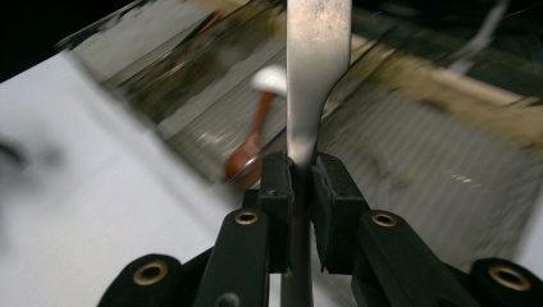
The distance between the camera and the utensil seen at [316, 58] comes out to 0.085 m.
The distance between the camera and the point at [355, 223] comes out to 0.071 m.
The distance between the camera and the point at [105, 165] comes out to 0.336 m.
